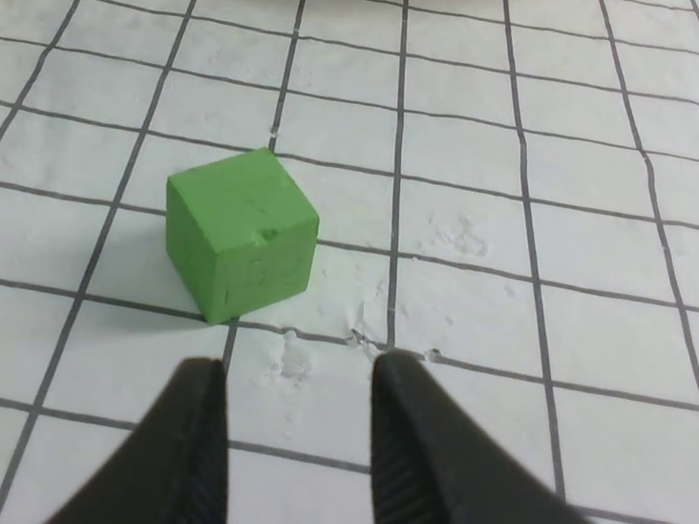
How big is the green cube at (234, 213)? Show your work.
Real size ≈ 4.6 cm
Opposite edges: (216, 162), (268, 303)
Size in the image = √((268 - 216)² + (303 - 162)²) = 150 px
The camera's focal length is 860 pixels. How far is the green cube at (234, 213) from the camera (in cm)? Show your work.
Distance from the camera = focal length × real size / size in the image = 860 × 4.6 / 150 = 26.4 cm
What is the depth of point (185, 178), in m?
0.258
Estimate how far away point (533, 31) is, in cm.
39.6
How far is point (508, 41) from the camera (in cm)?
38.7
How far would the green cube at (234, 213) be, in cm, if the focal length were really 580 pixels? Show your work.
Distance from the camera = focal length × real size / size in the image = 580 × 4.6 / 150 = 17.8 cm
